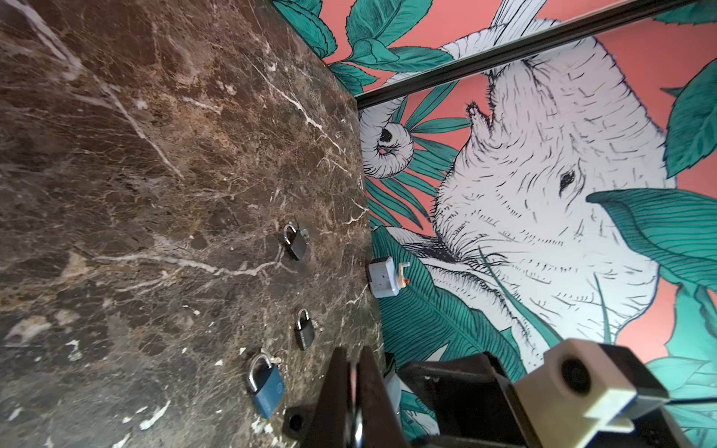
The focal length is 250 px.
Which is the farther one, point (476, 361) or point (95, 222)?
point (476, 361)

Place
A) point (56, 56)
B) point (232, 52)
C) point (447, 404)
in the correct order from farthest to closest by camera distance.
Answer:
1. point (232, 52)
2. point (447, 404)
3. point (56, 56)

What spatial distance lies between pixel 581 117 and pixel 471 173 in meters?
0.25

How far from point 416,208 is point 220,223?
569 millimetres

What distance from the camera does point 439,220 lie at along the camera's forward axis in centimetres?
70.4

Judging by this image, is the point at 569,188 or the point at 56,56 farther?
the point at 569,188

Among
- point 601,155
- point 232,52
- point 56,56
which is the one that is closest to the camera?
point 56,56

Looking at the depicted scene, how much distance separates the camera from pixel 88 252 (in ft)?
0.56

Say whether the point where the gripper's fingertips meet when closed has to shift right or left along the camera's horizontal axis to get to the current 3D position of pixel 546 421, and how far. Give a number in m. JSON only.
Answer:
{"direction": "right", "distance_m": 0.140}

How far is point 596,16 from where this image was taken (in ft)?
1.82

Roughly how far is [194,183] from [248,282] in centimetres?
11.4

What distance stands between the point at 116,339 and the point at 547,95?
0.85 metres

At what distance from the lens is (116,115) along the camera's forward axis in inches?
7.57

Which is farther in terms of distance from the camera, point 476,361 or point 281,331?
point 281,331

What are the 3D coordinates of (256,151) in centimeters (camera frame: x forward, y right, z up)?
(32.6, -12.3, 7.8)

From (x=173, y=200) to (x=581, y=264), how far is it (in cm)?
78.1

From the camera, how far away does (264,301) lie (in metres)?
0.31

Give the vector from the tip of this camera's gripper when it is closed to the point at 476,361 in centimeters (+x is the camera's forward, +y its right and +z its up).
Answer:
(11.4, 10.5, -6.2)

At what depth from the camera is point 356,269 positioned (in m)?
0.58

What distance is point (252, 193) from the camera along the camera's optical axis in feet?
1.02

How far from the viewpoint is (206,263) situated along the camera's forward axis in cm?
24.5

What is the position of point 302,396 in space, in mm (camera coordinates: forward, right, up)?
(353, -68, -237)

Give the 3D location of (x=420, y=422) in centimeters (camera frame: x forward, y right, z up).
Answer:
(72.8, 20.1, -55.9)

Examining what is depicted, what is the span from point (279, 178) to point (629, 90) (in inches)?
29.97

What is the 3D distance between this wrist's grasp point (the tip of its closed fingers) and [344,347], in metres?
0.43

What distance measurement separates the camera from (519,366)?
629mm

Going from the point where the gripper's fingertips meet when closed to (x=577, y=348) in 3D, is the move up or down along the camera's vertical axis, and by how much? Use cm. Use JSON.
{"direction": "down", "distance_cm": 2.7}
